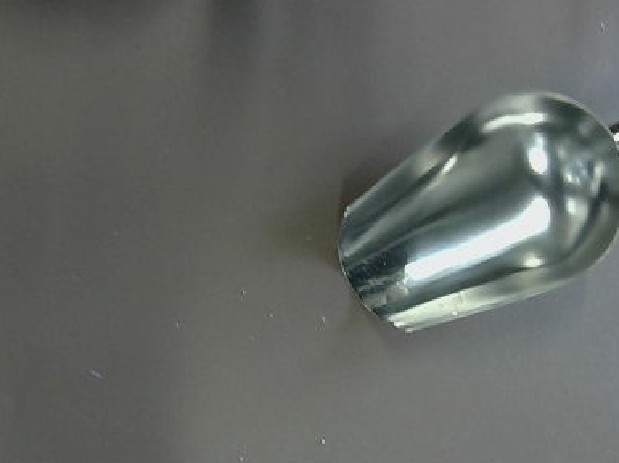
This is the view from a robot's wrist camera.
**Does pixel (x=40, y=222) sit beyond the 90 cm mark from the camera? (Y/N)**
N.

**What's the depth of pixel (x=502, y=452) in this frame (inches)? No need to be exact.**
16 in.

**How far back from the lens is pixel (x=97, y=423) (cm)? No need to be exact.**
38 cm.

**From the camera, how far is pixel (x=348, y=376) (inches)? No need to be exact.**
15 in.

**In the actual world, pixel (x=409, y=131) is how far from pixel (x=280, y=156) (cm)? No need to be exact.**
7 cm.

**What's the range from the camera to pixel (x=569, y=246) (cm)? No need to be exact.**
38 cm.

